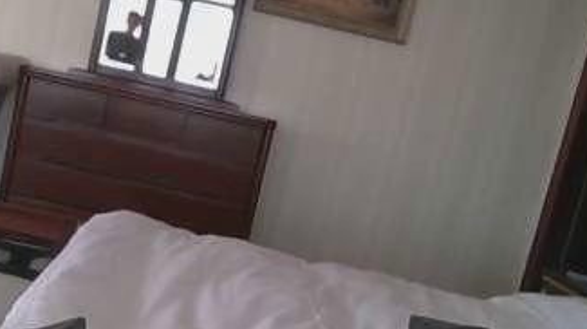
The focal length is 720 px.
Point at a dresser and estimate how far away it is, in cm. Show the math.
Position in the image: (96, 145)
Edges: (11, 130), (260, 177)
Apparent size = sqrt((260 - 11)**2 + (177 - 130)**2) = 253 px
True size ~ 113.2 cm
Distance from the camera = focal length * true size / apparent size = 720 * 113.2 / 253 = 322.2 cm
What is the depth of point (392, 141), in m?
3.75
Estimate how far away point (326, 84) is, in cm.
370.2
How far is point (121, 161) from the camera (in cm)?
321.1
